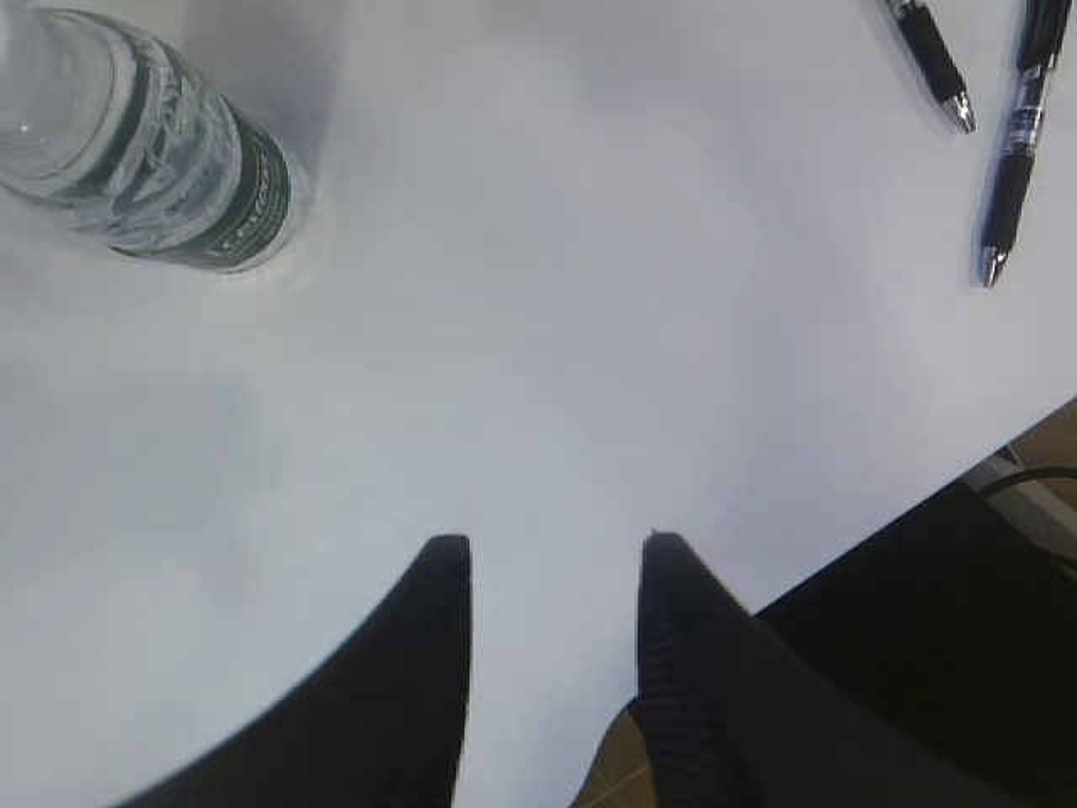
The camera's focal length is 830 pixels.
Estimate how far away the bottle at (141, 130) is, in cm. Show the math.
Physical size: about 5.6 cm
Edge pixels: (93, 237), (176, 53)
Size in pixels = sqrt((176 - 93)^2 + (237 - 53)^2) = 202 px
Distance = focal length * physical size / size in pixels = 830 * 5.6 / 202 = 23.0 cm
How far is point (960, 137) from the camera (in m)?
0.349
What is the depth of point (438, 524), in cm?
35.0
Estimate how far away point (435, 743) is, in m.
0.091
